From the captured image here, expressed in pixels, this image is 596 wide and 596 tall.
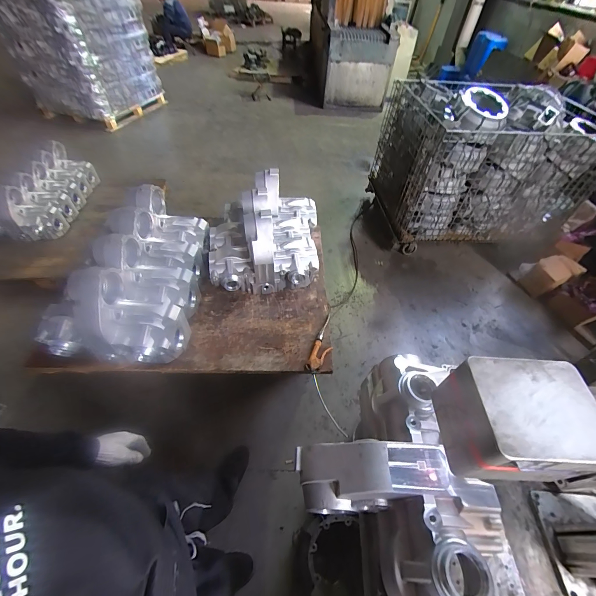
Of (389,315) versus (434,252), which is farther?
(434,252)

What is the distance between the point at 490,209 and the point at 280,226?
169.9 centimetres

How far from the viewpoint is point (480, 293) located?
2.278 m

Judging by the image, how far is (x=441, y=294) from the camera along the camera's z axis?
7.206ft

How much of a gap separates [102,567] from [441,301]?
7.359 ft

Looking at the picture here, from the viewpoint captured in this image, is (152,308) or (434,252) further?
(434,252)

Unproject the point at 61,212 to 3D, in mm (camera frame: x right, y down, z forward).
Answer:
(-1714, -619, 2152)

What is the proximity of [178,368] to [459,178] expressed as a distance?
2009 millimetres

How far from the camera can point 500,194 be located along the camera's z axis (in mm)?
2083

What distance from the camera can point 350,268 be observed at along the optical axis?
2326 millimetres

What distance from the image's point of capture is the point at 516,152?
6.074 ft

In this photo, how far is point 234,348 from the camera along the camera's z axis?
1179 mm

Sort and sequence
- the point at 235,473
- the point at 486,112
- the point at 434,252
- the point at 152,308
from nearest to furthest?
the point at 152,308 < the point at 235,473 < the point at 486,112 < the point at 434,252

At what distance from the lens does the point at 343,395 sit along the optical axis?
162.5 cm

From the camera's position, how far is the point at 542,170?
198.2 cm

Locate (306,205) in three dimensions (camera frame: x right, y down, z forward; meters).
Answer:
(0.046, -0.485, 1.556)

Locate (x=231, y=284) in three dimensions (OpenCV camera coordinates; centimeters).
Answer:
(-28.4, -5.9, 126.7)

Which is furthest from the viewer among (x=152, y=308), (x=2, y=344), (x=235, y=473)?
(x=2, y=344)

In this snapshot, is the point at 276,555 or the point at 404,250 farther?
the point at 404,250

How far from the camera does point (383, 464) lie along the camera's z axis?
531 mm

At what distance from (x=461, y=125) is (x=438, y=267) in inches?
40.47

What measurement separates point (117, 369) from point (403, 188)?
214.5 centimetres

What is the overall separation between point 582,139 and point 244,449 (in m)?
2.629
